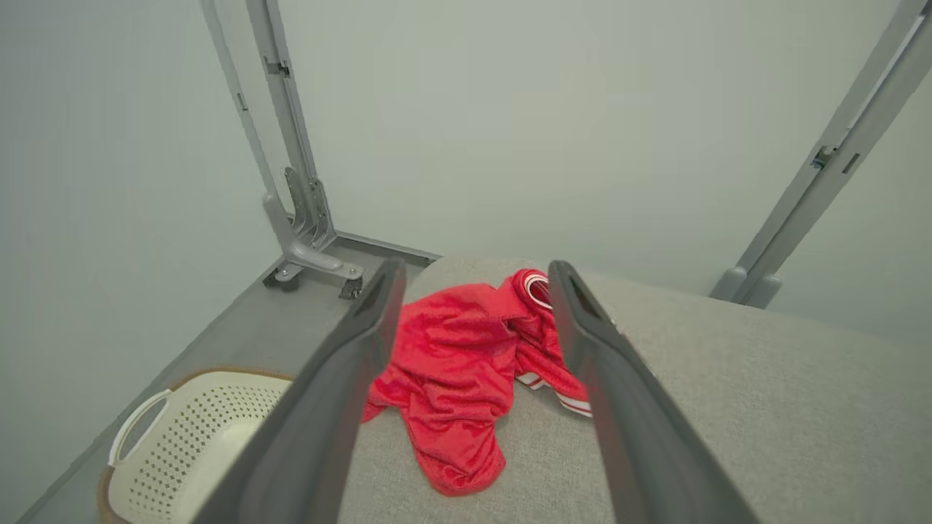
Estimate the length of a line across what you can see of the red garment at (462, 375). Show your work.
True span: about 17.0 cm
Edge pixels: (434, 293), (497, 475)
Span in pixels = sqrt((497 - 434)^2 + (475 - 293)^2) = 193 px
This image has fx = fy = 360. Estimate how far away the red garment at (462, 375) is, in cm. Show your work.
Depth = focal length * true span / span in pixels = 360 * 17.0 / 193 = 31.7 cm
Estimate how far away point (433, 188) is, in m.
0.812
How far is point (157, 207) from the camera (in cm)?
58.1
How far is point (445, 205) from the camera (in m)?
0.833
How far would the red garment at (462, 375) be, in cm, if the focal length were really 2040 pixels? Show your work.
Depth = focal length * true span / span in pixels = 2040 * 17.0 / 193 = 179.7 cm
